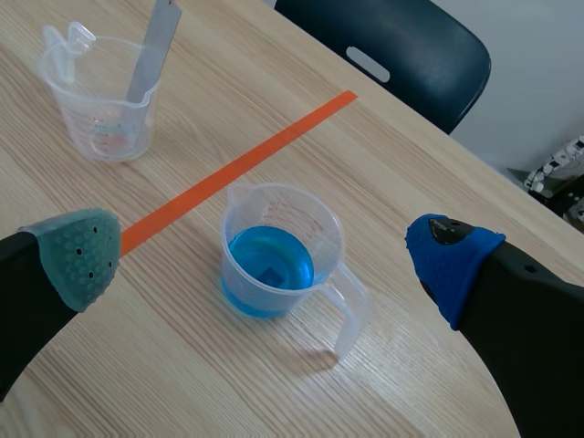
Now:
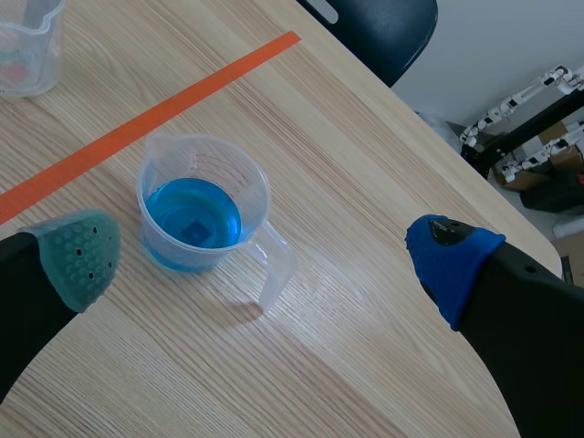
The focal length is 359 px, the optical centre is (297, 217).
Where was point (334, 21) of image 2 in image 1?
[386, 79]
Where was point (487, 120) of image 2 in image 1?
[553, 164]
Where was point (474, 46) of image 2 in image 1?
[528, 91]
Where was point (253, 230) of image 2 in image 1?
[327, 273]
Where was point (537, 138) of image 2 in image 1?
out of view
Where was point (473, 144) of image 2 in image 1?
[540, 190]
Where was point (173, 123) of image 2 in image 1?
[245, 178]
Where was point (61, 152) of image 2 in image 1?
[150, 208]
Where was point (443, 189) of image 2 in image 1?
[517, 232]
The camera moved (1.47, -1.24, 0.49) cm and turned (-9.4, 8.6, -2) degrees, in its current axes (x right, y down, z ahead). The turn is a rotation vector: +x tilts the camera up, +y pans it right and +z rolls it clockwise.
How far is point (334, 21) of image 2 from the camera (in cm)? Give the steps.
In image 1: (386, 79)
Lens distortion: small
Corrected for the turn = (386, 79) rotated by (9.4, -8.6, 2) degrees = (341, 14)
Parallax in x = 341 - 334 = 7 px, too small to triangulate
Depth by eye: about 68.0 cm
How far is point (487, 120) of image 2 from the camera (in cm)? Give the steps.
In image 1: (553, 164)
Lens distortion: small
Corrected for the turn = (553, 164) rotated by (9.4, -8.6, 2) degrees = (489, 117)
Parallax in y = 117 - 120 = -3 px, too small to triangulate
Depth by eye: about 156.7 cm
